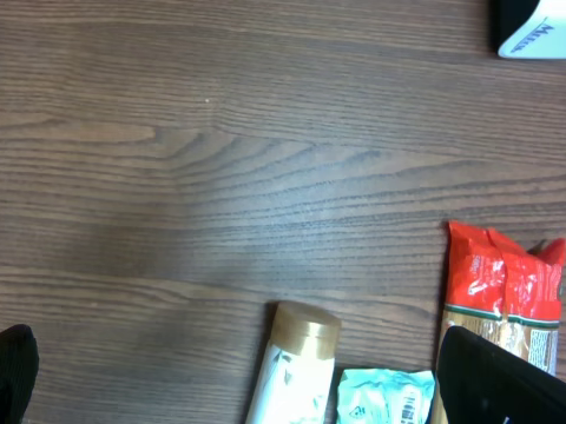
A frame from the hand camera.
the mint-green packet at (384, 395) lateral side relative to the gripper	right
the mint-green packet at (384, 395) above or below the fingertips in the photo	below
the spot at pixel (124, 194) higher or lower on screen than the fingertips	higher
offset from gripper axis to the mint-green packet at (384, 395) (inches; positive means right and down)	[4.5, 6.9]
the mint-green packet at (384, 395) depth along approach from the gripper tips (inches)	4.9
